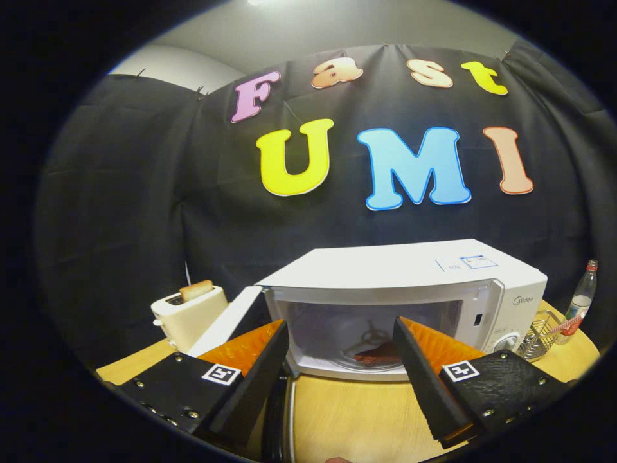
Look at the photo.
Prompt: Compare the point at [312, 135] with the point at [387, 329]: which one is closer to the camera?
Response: That would be the point at [387, 329].

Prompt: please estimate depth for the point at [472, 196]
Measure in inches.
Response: Somewhere near 19.8 inches.

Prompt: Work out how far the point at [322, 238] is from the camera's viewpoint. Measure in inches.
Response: Maybe 27.6 inches.

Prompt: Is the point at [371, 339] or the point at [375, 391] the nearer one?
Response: Closer: the point at [375, 391]

